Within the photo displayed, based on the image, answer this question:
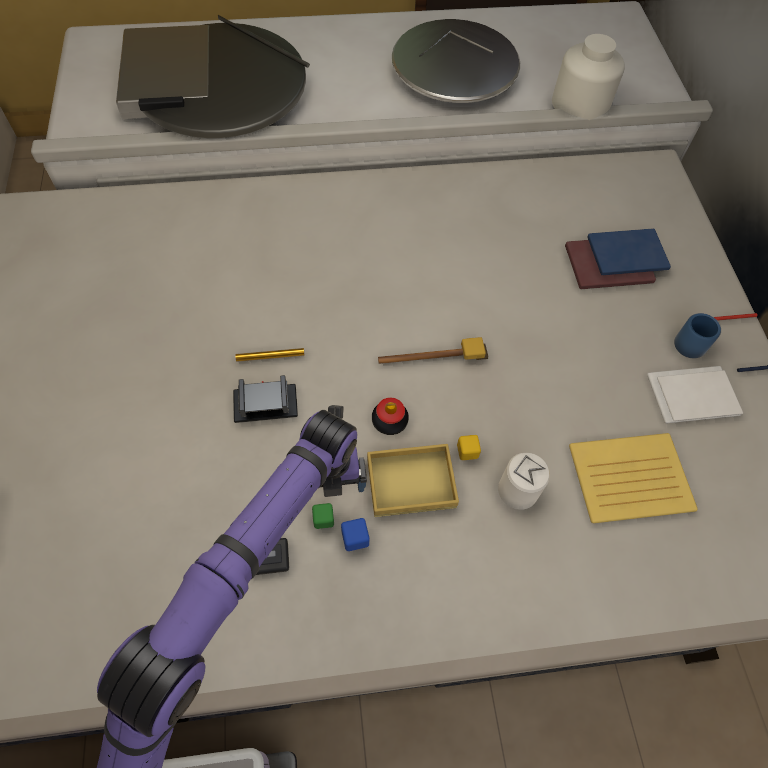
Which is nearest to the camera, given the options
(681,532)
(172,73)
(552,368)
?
(681,532)

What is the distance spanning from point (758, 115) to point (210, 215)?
1765 mm

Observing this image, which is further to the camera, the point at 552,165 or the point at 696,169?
the point at 696,169

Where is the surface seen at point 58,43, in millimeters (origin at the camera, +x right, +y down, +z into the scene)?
(-1553, -1624, 3202)

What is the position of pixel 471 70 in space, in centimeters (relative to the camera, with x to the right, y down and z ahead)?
(30.1, -108.0, 231.3)

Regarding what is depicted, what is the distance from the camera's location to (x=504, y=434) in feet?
5.890

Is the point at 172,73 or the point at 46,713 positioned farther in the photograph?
the point at 172,73

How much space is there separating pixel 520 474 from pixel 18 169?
317.8 centimetres

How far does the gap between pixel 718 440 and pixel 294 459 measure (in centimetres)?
130.9

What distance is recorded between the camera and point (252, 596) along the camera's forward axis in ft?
5.140

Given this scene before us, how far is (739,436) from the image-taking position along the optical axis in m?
1.813

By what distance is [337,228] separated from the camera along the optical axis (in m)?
2.142

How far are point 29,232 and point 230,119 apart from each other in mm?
721

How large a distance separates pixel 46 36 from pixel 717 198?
3045mm

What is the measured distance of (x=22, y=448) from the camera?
1.734m

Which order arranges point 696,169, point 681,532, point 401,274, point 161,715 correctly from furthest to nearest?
1. point 696,169
2. point 401,274
3. point 681,532
4. point 161,715

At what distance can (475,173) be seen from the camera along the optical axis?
7.494 feet

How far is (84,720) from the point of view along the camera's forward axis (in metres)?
1.429

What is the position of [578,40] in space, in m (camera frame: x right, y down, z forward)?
(0.732, -1.292, 2.526)

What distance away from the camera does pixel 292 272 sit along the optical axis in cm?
204.8

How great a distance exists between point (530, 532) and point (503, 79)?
1547mm

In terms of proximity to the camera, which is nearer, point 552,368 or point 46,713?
point 46,713

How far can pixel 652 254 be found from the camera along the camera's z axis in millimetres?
2074
